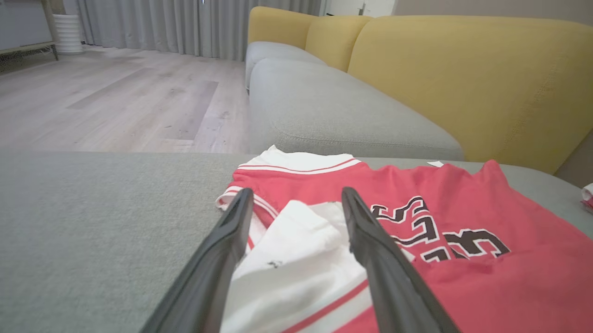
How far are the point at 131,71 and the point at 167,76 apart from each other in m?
0.324

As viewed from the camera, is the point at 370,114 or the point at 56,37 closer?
the point at 370,114

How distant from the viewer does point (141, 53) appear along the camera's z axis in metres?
2.663

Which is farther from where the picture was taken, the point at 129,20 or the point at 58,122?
the point at 129,20

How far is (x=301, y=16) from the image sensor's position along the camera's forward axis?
2295 mm

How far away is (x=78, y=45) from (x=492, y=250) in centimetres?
342.1

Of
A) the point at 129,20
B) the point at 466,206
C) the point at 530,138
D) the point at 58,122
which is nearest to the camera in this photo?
the point at 466,206

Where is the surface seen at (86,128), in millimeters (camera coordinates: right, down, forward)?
(-987, -226, 1028)

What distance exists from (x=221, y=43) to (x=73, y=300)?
11.674 ft

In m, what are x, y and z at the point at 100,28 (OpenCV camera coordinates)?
(-2.428, -1.835, 2.654)

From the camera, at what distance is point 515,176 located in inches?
15.20

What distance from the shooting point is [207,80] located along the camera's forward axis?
2.029m

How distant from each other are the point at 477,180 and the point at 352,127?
28.7 cm

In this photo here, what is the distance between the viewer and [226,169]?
26.9 centimetres

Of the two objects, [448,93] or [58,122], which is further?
[58,122]

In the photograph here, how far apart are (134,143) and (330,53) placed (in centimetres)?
142.2

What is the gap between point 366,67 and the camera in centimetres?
122.5

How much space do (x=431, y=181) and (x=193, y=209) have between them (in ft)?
0.857

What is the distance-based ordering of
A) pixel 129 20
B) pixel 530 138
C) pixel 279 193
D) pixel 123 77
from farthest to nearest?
1. pixel 129 20
2. pixel 123 77
3. pixel 530 138
4. pixel 279 193

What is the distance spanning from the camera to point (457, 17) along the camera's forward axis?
2.458 feet

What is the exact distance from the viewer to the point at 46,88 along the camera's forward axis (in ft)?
4.474

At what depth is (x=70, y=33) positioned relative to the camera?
2.066 metres

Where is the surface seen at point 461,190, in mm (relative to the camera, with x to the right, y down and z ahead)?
(207, 18, 279)
